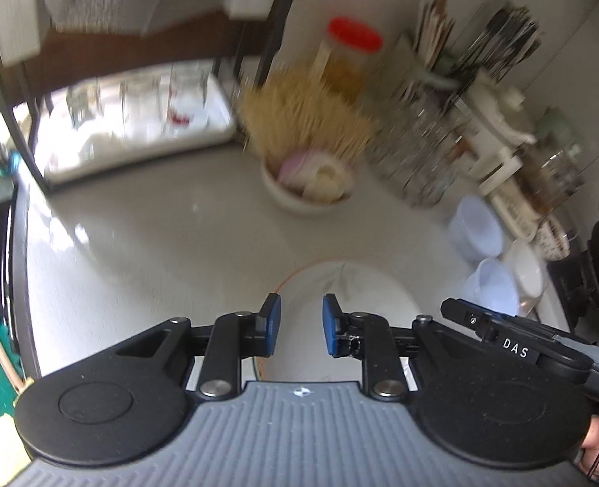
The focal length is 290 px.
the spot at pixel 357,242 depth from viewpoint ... 389 millimetres.
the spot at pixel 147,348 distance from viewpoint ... 78 millimetres.
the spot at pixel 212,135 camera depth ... 363 millimetres.
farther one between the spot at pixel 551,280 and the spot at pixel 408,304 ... The spot at pixel 551,280.
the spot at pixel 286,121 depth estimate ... 297 millimetres.
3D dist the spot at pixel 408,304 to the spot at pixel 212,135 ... 321 millimetres.
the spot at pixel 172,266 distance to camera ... 294 millimetres.
